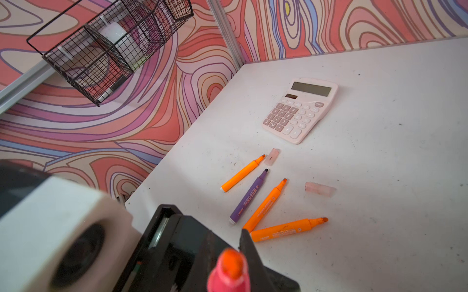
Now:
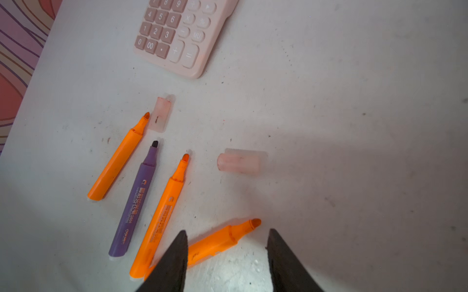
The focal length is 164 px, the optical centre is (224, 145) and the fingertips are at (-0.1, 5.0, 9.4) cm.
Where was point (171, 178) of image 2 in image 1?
[275, 187]
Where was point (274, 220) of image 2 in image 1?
[336, 222]
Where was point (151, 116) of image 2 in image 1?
[266, 156]
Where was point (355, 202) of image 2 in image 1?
[389, 223]
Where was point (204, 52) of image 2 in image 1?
[304, 133]
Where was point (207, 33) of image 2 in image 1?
[307, 125]
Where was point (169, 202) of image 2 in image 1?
[272, 199]
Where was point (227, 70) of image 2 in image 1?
[315, 144]
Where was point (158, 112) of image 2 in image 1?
[271, 155]
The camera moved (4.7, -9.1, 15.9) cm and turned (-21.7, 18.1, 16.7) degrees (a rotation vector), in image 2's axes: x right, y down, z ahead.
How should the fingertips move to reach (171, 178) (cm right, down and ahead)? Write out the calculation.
In image 1: (275, 187)
Lens distortion: small
Corrected for the turn = (275, 187) rotated by (21.7, -18.1, -16.7) degrees = (222, 116)
Shift in y = 116 - 178 = -62 px
Pixels from centre = 116 - 145 = -29 px
Depth = (focal length * move down - pixels from centre * move ahead) / shift = (164 * (-9.1) - (-29) * 15.9) / (-62) = (-1492.4 - (-461.1)) / (-62) = -1031.3 / (-62) = 16.6 cm
Right of the camera ~ -5.4 cm
Down from the camera ~ 3.1 cm
Offset = (right, down, depth) - fingertips = (-5.4, 3.1, 16.6) - (-0.1, 5.0, 9.4) = (-5.3, -1.9, 7.2) cm
Between the fingers? no
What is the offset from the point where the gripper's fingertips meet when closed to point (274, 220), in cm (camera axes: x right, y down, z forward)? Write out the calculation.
In image 1: (336, 222)
Lens distortion: small
Corrected for the turn = (336, 222) rotated by (21.7, -18.1, -16.7) degrees = (273, 129)
Shift in y = 129 - 220 = -91 px
Pixels from centre = 129 - 145 = -16 px
Depth = (focal length * move down - pixels from centre * move ahead) / shift = (164 * (-9.1) - (-16) * 15.9) / (-91) = (-1492.4 - (-254.4)) / (-91) = -1238 / (-91) = 13.6 cm
Right of the camera ~ 4.2 cm
Down from the camera ~ 5.9 cm
Offset = (right, down, depth) - fingertips = (4.2, 5.9, 13.6) - (-0.1, 5.0, 9.4) = (4.3, 0.9, 4.2) cm
Between the fingers? no
